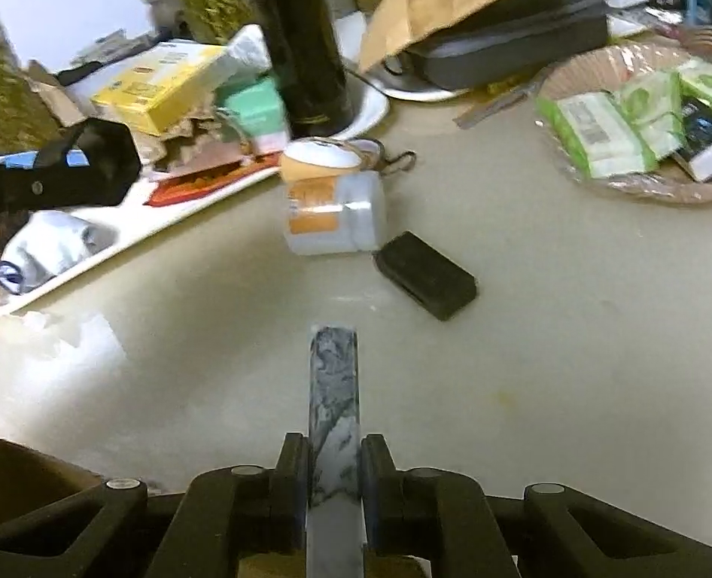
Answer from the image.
d(the surface at column 312, row 38, the surface at column 31, row 181): 32.7 cm
the surface at column 31, row 181 camera range: 18.2 cm
the surface at column 48, row 527 depth value: 6.9 cm
